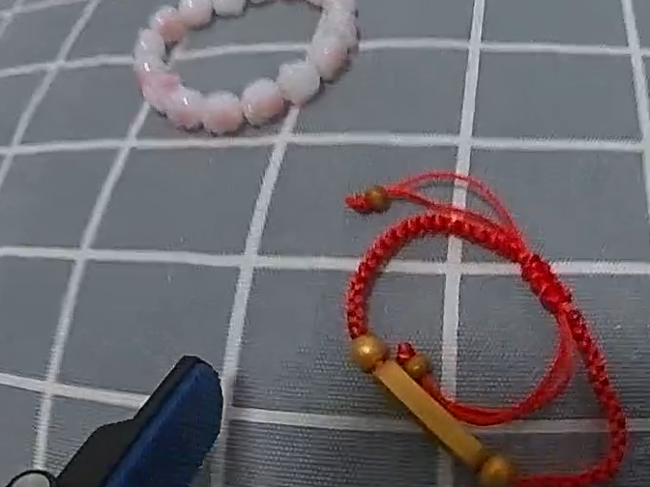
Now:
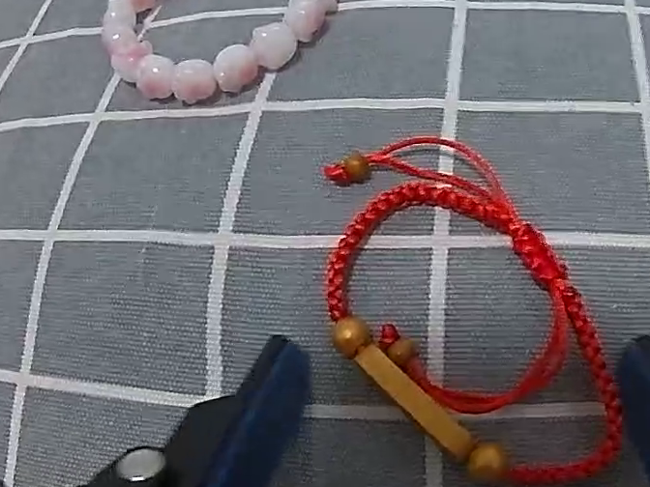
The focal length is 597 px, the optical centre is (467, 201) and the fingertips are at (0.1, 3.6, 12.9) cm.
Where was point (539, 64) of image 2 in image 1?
[547, 104]
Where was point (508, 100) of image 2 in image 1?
[518, 138]
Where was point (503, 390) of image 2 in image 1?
[512, 406]
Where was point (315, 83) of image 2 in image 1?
[337, 118]
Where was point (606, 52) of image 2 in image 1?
[611, 93]
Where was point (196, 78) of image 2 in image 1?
[224, 110]
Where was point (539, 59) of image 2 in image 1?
[547, 99]
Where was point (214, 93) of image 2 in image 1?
[241, 125]
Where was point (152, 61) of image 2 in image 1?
[181, 92]
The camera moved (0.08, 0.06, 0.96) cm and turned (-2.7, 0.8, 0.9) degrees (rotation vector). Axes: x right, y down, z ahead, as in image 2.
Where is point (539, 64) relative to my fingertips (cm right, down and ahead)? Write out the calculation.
In image 1: (547, 104)
Lens distortion: small
Without the rotation = (547, 104) rotated by (2.7, -0.8, -0.9) degrees = (537, 74)
Parallax in y = 74 - 64 = 10 px
Pixels from centre = 74 - 201 = -127 px
Depth = (focal length * move down - pixels from centre * move ahead) / parallax = (597 * 0.06 - (-127) * 0.96) / 10 = (35.82 - (-121.92)) / 10 = 157.74 / 10 = 15.8 cm
Right of the camera = (x - centre x) * depth / focal length = (539 - 467) * 15.8 / 597 = 1.9 cm
Down from the camera = (y - centre y) * depth / focal length = (64 - 201) * 15.8 / 597 = -3.6 cm
From the fingertips = (right, down, depth) - fingertips = (1.9, -3.6, 15.8) - (0.1, 3.6, 12.9) = (1.8, -7.2, 2.9) cm
Between the fingers? no
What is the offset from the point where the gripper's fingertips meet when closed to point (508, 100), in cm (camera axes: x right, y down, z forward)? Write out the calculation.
In image 1: (518, 138)
Lens distortion: small
Without the rotation = (518, 138) rotated by (2.7, -0.8, -0.9) degrees = (509, 109)
Parallax in y = 109 - 100 = 9 px, too small to triangulate
Depth ≈ 14.4 cm
Right of the camera = (x - centre x) * depth / focal length = (508 - 467) * 14.4 / 597 = 1.0 cm
Down from the camera = (y - centre y) * depth / focal length = (100 - 201) * 14.4 / 597 = -2.4 cm
From the fingertips = (right, down, depth) - fingertips = (1.0, -2.4, 14.4) - (0.1, 3.6, 12.9) = (0.9, -6.0, 1.5) cm
Between the fingers? no
